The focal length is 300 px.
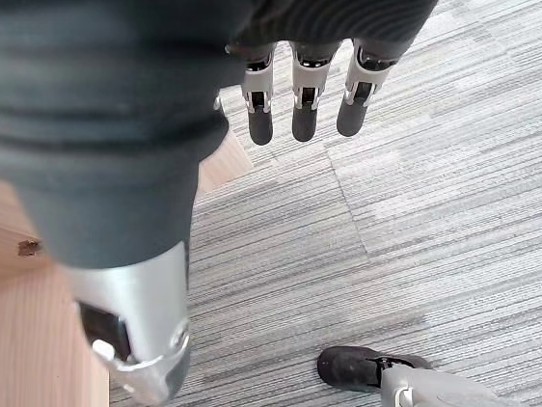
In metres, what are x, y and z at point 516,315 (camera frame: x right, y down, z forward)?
(0.391, 0.181, 0.513)

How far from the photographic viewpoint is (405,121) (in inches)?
26.32

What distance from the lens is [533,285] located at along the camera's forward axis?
20.62 inches

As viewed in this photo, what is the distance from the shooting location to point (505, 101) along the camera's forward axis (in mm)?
649

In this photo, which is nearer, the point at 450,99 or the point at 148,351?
the point at 148,351

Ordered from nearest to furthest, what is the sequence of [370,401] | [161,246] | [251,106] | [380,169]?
[161,246] → [251,106] → [370,401] → [380,169]

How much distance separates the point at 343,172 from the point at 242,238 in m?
0.249

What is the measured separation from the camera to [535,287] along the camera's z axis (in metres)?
0.522

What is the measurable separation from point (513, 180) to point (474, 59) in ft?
0.925

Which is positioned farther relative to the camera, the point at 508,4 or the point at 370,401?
the point at 508,4

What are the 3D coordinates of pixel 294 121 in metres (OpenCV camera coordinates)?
(0.014, -0.051, 0.193)

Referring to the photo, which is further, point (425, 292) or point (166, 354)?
point (425, 292)

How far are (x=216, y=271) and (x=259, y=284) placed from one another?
3.76 inches

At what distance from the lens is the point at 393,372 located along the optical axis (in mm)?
346

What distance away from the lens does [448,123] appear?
2.136ft

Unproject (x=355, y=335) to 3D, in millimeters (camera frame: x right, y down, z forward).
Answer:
(146, 230, 534)

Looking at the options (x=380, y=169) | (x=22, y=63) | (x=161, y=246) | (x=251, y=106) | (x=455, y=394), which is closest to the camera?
(x=22, y=63)

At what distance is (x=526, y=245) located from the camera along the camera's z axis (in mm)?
548

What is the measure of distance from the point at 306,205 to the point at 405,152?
0.729 ft

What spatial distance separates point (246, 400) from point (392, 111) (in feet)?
2.101

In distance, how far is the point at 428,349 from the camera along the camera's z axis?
507 millimetres

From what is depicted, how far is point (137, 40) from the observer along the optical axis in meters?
0.048

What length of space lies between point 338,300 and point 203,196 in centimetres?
35.9
